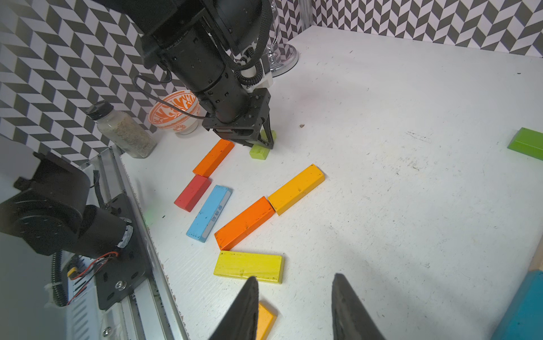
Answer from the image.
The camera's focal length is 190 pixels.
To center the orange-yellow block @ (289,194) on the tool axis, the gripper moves 0.011 metres right and 0.060 metres down.
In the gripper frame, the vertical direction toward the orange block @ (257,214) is down.
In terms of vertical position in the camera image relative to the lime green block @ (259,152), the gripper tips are further down.
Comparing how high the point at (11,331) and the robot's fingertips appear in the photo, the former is lower.
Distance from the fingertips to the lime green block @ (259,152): 0.260 metres.
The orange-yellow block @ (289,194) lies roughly 0.184 metres from the fingertips.
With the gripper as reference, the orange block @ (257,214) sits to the left.
